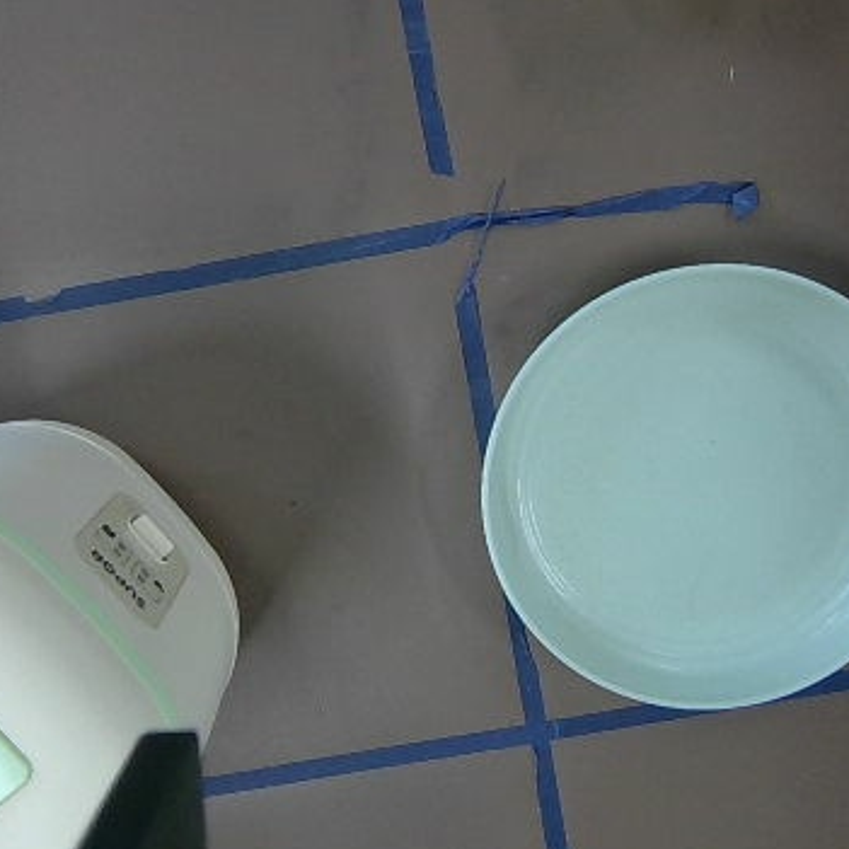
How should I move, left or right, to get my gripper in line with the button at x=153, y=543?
left
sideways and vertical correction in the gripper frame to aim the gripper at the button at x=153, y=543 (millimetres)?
left: 126 / down: 47
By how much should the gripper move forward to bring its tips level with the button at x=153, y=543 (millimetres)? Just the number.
262
